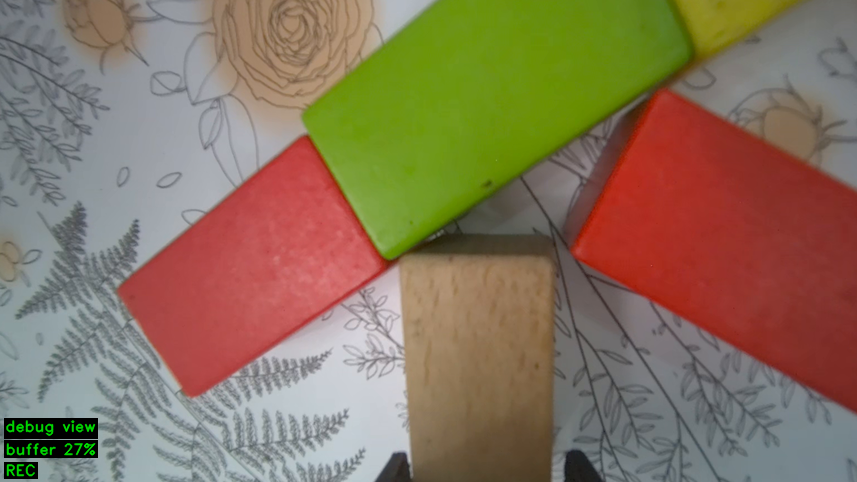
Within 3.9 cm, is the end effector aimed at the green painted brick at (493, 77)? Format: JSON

{"result": false}

